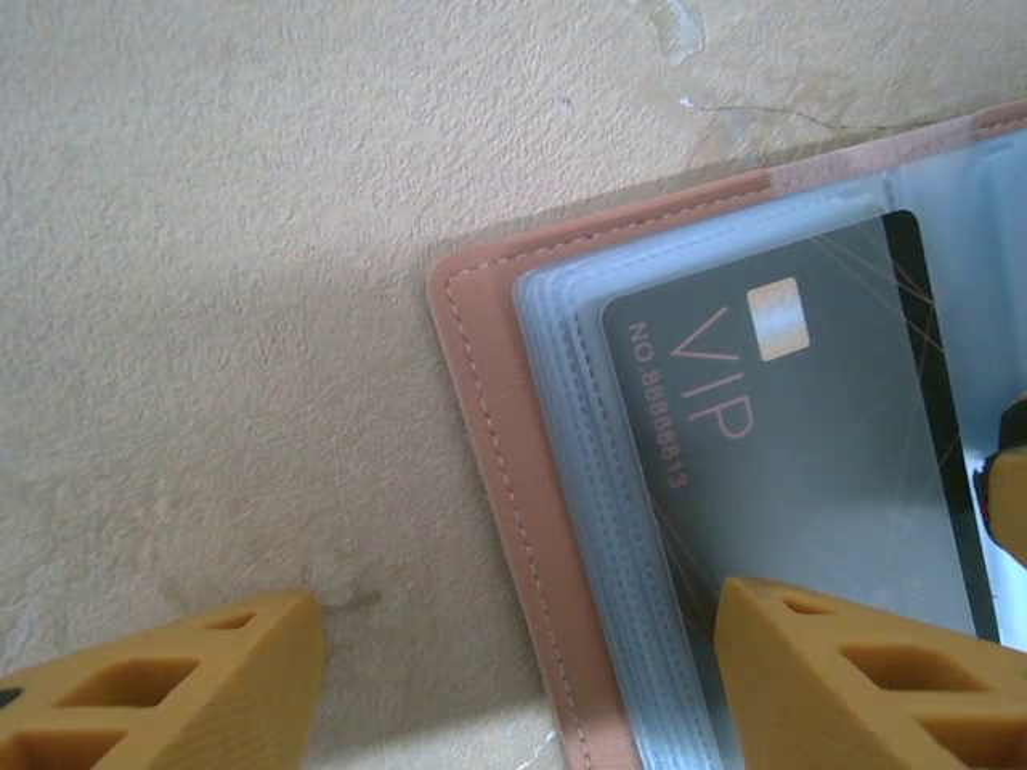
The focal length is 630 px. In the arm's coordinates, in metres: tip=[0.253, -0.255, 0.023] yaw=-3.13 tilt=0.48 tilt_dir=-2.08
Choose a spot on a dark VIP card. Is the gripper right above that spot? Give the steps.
Dark VIP card: pixel (803, 466)
Where the gripper would land: (500, 590)
Error right in the picture ≈ 0.044 m
Error up in the picture ≈ 0.020 m
Picture right, in the arm's axes = (cos(yaw), sin(yaw)) = (cos(-3.13), sin(-3.13)) = (-1.000, -0.012)
Picture up, in the arm's axes = (-sin(yaw), cos(yaw)) = (0.012, -1.000)
Move = error right * picture right + error up * picture up = 0.044 * (-1.000, -0.012) + 0.020 * (0.012, -1.000) = (-0.044, -0.021) m
Target = tip + move = (0.253, -0.255) + (-0.044, -0.021) = (0.209, -0.276) m
Length of the move = sqrt((-0.044)^2 + (-0.021)^2) = 0.049 m
Lined up (within 0.02 m)? 0.049 >= 0.02, so no
